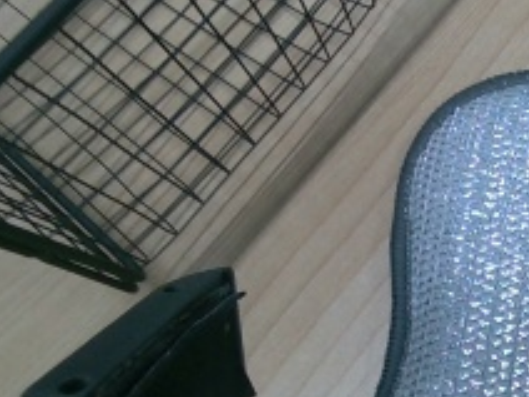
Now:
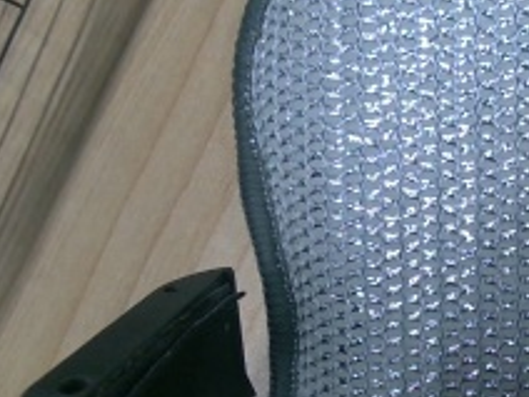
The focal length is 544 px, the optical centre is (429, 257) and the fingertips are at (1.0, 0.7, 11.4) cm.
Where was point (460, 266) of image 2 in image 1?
out of view
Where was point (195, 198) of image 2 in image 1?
[352, 247]
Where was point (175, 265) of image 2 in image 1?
[327, 290]
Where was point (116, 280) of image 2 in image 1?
[282, 295]
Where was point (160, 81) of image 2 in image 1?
[347, 171]
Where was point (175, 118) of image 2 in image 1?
[352, 194]
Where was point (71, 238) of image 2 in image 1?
[260, 260]
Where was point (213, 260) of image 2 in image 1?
[355, 289]
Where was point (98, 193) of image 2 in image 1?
[287, 234]
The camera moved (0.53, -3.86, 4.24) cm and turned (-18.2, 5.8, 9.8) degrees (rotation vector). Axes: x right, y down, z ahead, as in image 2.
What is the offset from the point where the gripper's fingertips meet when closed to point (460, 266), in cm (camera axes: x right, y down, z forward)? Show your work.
In image 1: out of view, so can't triangulate
Estimated depth ≈ 9.9 cm
Right of the camera = (x - centre x) · depth / focal length = (460 - 429) · 9.9 / 544 = 0.6 cm
Down from the camera = (y - centre y) · depth / focal length = (266 - 257) · 9.9 / 544 = 0.2 cm
From the fingertips = (right, down, depth) - fingertips = (0.6, 0.2, 9.9) - (1.0, 0.7, 11.4) = (-0.4, -0.5, -1.5) cm
If I closed now, would that point be between the fingertips? yes
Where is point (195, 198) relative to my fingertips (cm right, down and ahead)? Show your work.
In image 1: (352, 247)
Lens distortion: small
Without the rotation = (352, 247) rotated by (18.2, -5.8, -9.8) degrees = (272, 85)
Disparity in y = 85 - 198 = -113 px
Pixels from centre = 85 - 257 = -172 px
Depth = (focal length · move down - pixels from centre · move ahead) / disparity = (544 · (-3.86) - (-172) · 4.24) / (-113) = (-2099.84 - (-729.28)) / (-113) = -1370.56 / (-113) = 12.1 cm
Right of the camera = (x - centre x) · depth / focal length = (195 - 429) · 12.1 / 544 = -5.2 cm
Down from the camera = (y - centre y) · depth / focal length = (198 - 257) · 12.1 / 544 = -1.3 cm
From the fingertips = (right, down, depth) - fingertips = (-5.2, -1.3, 12.1) - (1.0, 0.7, 11.4) = (-6.2, -2.0, 0.7) cm
If I closed now, would that point be between the fingertips? no
